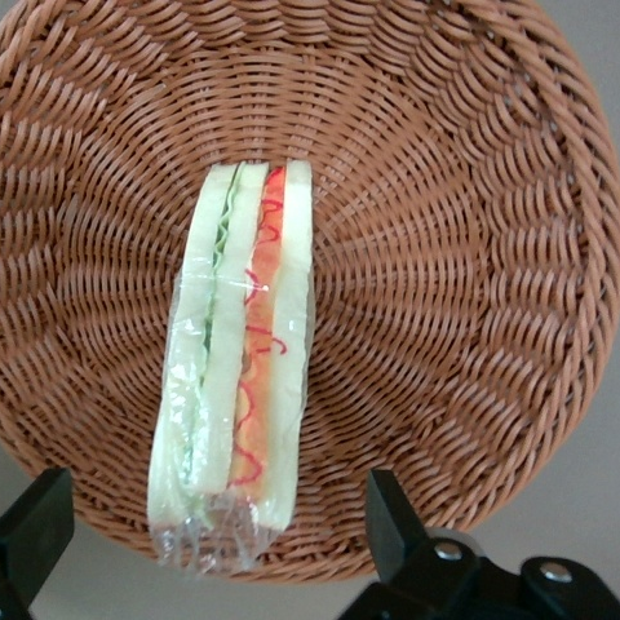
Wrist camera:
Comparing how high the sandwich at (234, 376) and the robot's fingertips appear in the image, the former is higher.
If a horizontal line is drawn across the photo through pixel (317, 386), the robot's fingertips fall below it.
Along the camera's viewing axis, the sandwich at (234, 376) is 17.5 cm out.
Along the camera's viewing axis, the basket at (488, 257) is 24.3 cm out.
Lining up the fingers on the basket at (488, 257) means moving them 12.4 cm right and 6.7 cm up.
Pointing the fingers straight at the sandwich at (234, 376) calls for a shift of 0.3 cm right and 2.9 cm up.
